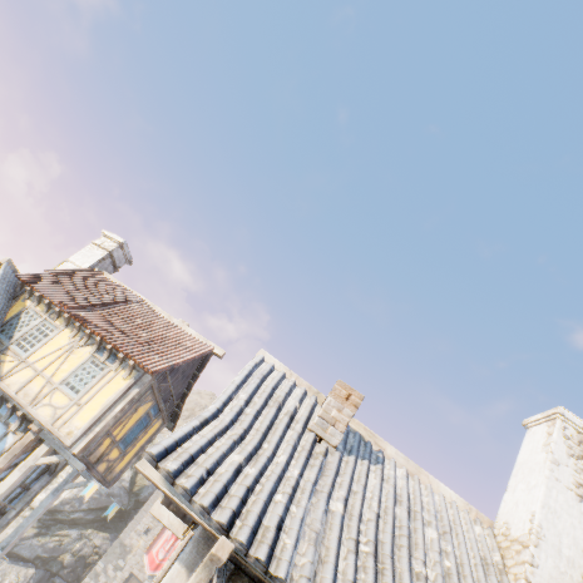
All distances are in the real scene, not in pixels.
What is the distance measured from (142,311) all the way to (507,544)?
14.1m

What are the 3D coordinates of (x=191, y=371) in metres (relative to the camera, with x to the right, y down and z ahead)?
(-4.04, 3.24, 15.80)

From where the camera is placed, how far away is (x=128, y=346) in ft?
43.5

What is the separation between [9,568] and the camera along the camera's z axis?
114 ft

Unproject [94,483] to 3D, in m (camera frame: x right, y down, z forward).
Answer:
(-5.64, 5.50, 11.16)

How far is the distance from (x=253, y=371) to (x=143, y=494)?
144 ft

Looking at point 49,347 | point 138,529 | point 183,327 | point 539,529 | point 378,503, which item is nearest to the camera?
point 378,503

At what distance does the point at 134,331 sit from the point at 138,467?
11500 mm

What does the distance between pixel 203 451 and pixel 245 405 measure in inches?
56.9

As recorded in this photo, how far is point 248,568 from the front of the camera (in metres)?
4.05

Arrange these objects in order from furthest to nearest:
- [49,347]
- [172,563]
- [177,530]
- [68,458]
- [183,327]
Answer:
[183,327], [49,347], [68,458], [177,530], [172,563]

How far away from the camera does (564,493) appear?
6731mm

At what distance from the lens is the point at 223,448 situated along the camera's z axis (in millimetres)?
4725

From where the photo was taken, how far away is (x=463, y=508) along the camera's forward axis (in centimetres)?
707

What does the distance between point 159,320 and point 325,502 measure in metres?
12.7

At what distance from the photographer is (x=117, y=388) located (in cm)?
1245

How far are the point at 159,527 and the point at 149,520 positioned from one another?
120cm

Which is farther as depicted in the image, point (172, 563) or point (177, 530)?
point (177, 530)

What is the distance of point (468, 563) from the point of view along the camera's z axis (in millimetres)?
5741

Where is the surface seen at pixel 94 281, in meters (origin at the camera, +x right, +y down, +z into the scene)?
(-8.37, -0.38, 16.61)

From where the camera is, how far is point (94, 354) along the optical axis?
1306 cm

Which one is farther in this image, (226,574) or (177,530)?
(177,530)

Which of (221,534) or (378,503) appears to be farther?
(378,503)
